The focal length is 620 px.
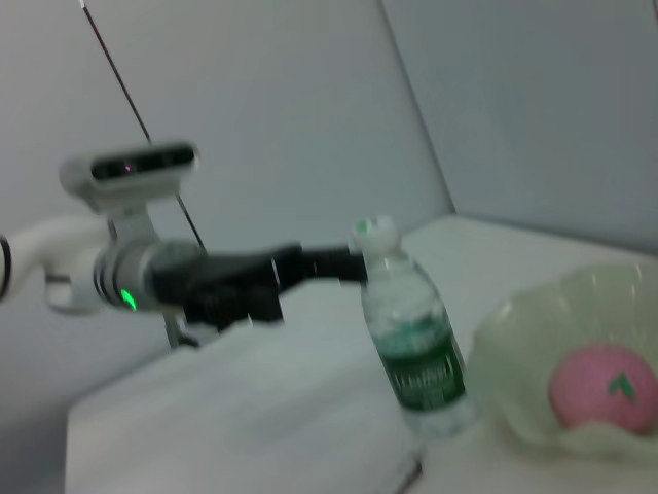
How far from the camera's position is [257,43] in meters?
0.800

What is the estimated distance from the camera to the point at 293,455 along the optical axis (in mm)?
522

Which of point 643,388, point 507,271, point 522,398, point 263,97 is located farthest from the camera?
point 263,97

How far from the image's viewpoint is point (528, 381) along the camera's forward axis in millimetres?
474

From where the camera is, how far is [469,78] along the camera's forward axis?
0.755m

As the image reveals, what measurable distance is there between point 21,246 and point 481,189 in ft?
1.904

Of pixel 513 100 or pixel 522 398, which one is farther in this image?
pixel 513 100

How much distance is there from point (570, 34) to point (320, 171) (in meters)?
0.377

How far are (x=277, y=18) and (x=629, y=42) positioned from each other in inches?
17.27

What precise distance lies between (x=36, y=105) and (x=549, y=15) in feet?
1.830

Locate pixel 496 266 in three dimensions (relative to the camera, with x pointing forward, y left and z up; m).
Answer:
(0.717, -0.184, -0.019)

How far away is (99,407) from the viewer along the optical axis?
75.6 centimetres

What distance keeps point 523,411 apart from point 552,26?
380mm

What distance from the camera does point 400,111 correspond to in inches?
34.85

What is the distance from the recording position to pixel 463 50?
2.428 feet

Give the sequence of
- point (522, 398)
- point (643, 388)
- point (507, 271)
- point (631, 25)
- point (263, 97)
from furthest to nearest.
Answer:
point (263, 97) → point (507, 271) → point (631, 25) → point (522, 398) → point (643, 388)

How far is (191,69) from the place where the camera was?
2.545 feet

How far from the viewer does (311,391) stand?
0.607 meters

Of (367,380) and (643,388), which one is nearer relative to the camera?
(643,388)

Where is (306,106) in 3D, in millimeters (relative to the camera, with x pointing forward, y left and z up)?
(838, 39, 192)

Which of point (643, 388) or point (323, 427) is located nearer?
point (643, 388)

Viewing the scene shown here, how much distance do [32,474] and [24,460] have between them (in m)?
0.023

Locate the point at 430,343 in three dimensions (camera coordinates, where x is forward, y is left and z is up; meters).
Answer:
(0.446, -0.067, -0.067)
